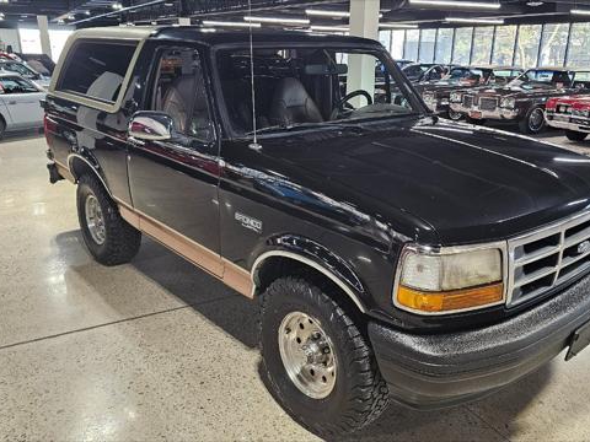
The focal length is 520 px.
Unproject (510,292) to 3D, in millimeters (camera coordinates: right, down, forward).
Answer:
(830, 277, 1949)

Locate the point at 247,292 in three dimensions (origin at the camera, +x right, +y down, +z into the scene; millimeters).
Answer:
(-248, 380, 2753)

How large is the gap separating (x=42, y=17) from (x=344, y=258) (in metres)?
33.4

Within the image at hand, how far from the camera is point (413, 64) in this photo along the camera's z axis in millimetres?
17915

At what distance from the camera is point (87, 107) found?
13.1 ft

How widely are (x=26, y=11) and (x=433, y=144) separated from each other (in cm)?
3056

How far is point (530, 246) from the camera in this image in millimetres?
2022

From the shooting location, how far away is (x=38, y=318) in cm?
358

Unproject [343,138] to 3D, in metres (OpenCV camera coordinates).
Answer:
(0.27, -0.45, 2.82)

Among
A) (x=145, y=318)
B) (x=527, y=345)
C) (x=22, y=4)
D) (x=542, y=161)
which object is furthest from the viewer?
(x=22, y=4)

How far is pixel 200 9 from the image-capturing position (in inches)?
713

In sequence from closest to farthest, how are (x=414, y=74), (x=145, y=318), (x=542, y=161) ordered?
(x=542, y=161), (x=145, y=318), (x=414, y=74)

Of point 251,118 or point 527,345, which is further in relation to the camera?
point 251,118

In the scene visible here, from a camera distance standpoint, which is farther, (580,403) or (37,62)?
(37,62)

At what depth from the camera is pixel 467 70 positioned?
14.7 meters

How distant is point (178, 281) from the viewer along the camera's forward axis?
412 centimetres

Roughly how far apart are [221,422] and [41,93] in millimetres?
10568

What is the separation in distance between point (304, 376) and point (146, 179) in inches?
65.3

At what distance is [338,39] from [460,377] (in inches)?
94.4

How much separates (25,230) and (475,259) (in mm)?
4860

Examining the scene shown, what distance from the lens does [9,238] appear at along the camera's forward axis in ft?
16.8

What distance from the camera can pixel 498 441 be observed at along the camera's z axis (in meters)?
2.39

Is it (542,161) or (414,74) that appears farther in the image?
(414,74)
